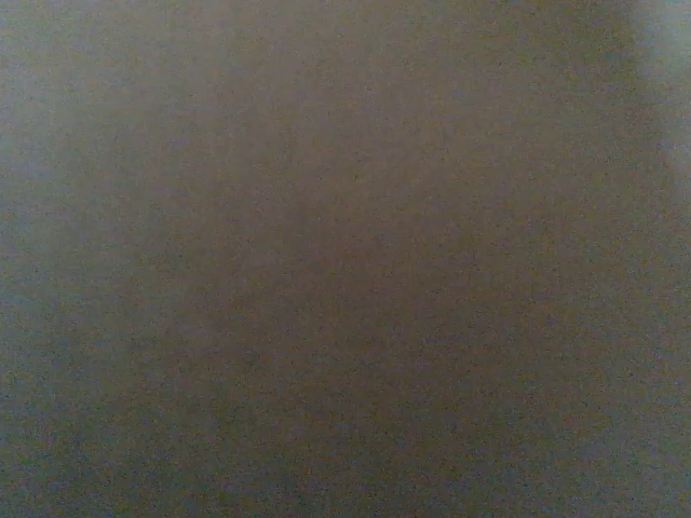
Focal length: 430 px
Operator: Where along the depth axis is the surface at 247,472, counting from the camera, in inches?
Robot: From the lens, the surface at 247,472 is about 1.2 in away.
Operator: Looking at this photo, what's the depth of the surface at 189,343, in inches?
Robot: The picture puts the surface at 189,343 at a depth of 1.2 in.
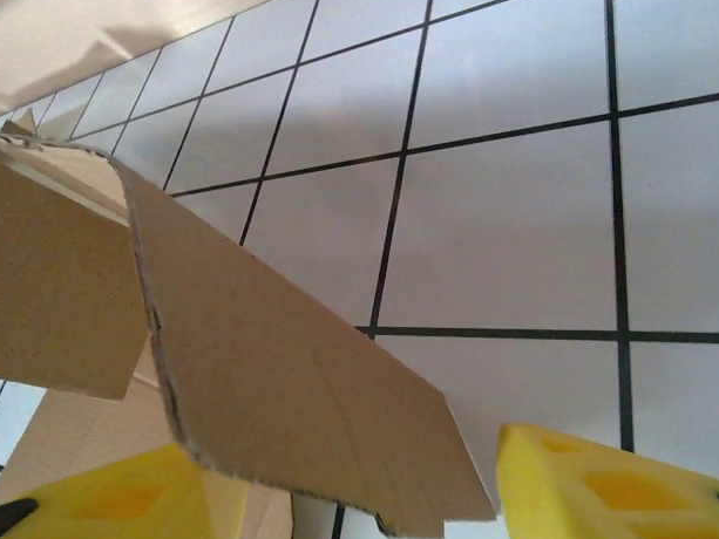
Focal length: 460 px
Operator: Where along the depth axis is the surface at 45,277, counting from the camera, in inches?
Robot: From the lens, the surface at 45,277 is about 4.4 in away.
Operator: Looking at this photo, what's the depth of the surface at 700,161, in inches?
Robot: The picture puts the surface at 700,161 at a depth of 6.9 in.
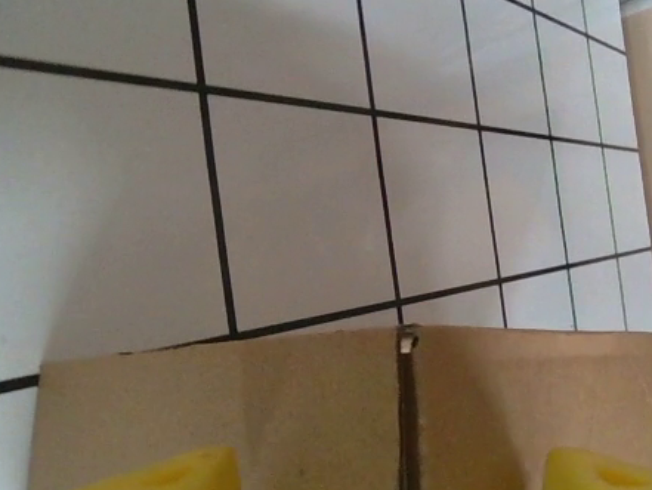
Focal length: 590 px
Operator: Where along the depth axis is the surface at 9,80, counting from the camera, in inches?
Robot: From the lens, the surface at 9,80 is about 7.6 in away.
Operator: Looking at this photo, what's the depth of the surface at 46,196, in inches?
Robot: The picture puts the surface at 46,196 at a depth of 7.8 in.
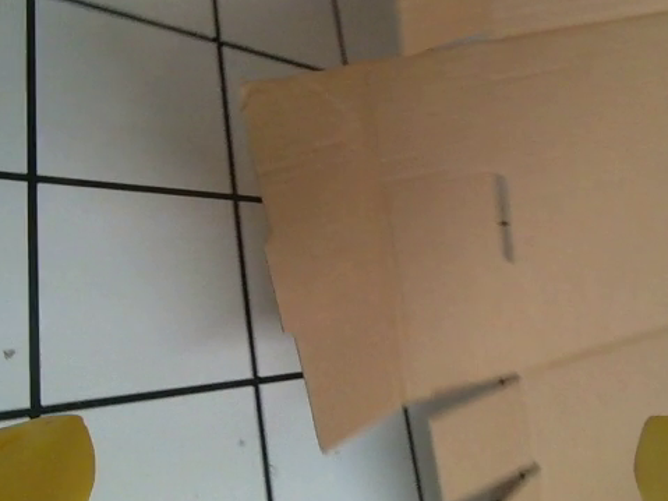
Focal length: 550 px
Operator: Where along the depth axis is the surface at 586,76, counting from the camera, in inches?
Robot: From the lens, the surface at 586,76 is about 9.0 in away.
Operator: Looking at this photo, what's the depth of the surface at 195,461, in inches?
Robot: The picture puts the surface at 195,461 at a depth of 10.0 in.
